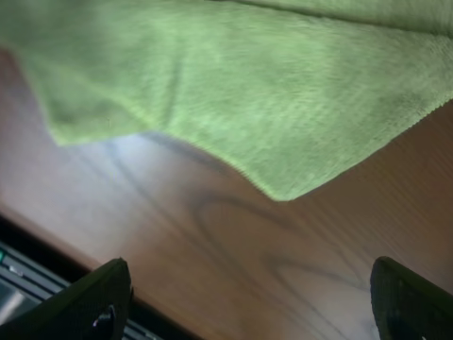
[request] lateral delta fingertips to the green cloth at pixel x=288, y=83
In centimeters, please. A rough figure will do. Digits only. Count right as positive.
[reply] 3
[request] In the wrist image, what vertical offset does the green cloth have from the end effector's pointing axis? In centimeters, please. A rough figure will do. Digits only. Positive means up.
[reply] 4
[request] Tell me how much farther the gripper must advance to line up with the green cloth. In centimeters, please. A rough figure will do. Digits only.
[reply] 14
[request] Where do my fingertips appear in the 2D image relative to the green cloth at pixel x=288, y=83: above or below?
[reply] below
